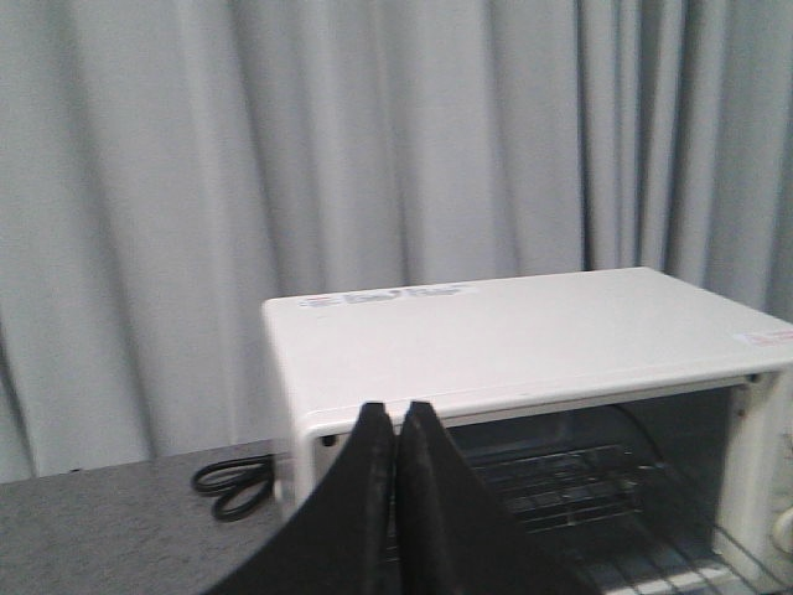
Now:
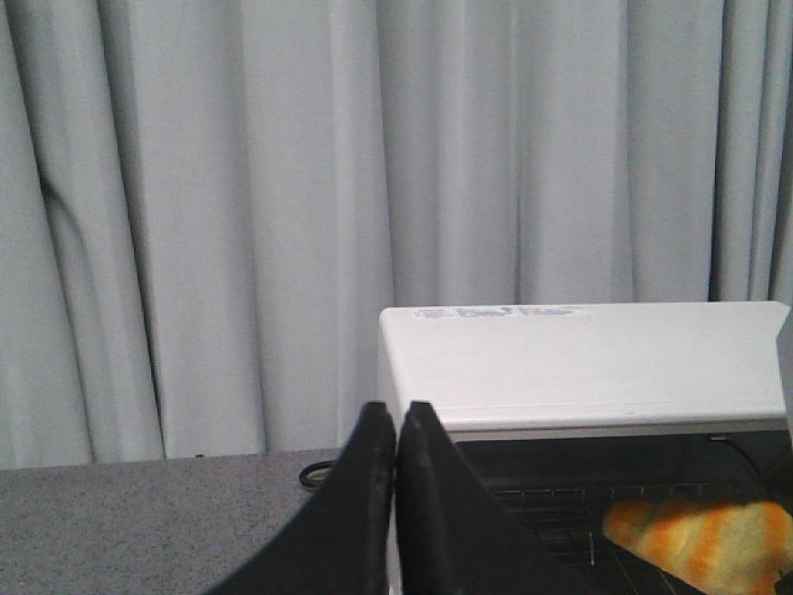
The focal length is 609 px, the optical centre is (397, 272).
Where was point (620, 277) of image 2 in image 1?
[502, 250]
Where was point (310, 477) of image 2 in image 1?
[203, 481]
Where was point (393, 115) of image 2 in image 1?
[265, 93]
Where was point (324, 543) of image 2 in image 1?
on the gripper
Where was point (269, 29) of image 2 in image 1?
out of view
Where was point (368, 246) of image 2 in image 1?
[248, 232]
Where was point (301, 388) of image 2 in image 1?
[186, 387]
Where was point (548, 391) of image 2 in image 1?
[441, 377]
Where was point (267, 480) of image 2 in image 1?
[154, 488]
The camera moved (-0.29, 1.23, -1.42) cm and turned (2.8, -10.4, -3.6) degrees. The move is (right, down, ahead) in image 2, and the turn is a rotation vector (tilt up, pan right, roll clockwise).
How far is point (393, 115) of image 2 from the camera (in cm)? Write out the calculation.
Same point in image 1: (265, 93)
Lens distortion: small
Corrected for the turn = (265, 93) rotated by (-2.8, 10.4, 3.6) degrees = (389, 124)
Parallax in y = 124 − 115 = 9 px, too small to triangulate
Estimated depth ≈ 63.7 cm
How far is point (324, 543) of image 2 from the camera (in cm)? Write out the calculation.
Same point in image 1: it moves with the camera, so can't triangulate
Estimated depth ≈ 6.8 cm
